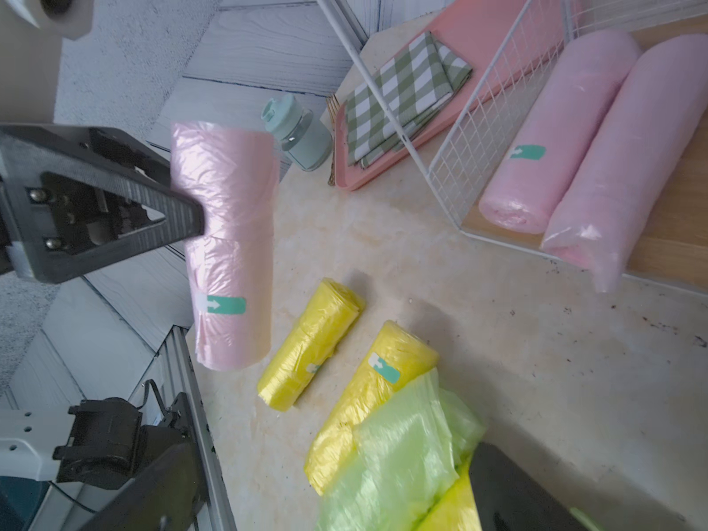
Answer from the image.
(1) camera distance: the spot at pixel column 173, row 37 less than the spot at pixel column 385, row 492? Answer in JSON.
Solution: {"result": false}
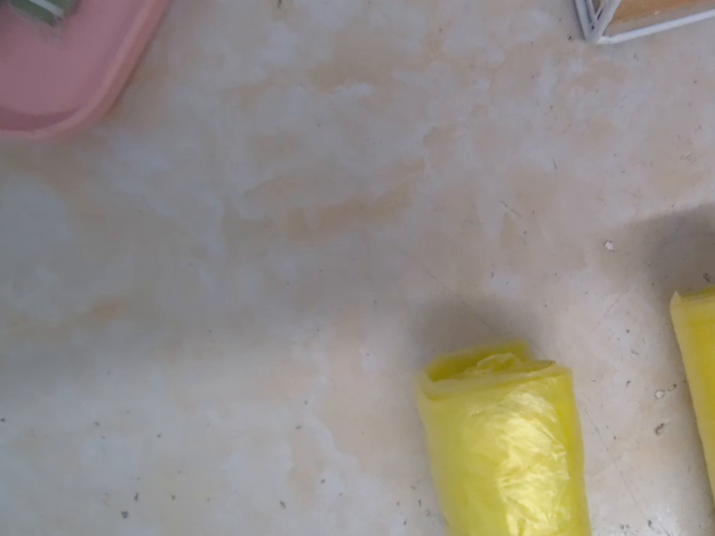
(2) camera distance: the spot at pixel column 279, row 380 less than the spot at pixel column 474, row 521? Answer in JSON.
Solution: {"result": false}
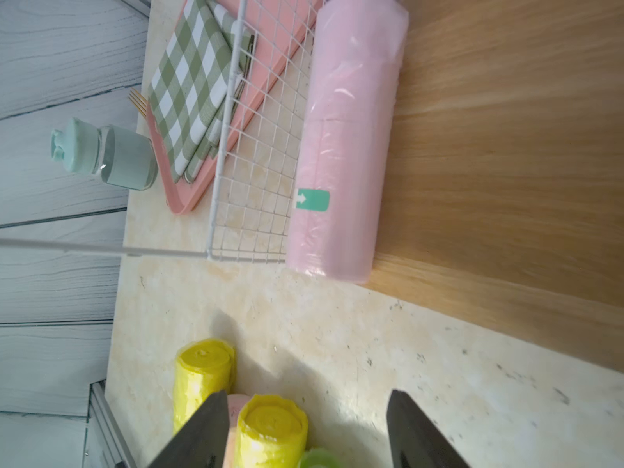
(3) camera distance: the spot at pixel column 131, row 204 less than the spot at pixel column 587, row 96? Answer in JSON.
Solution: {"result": false}
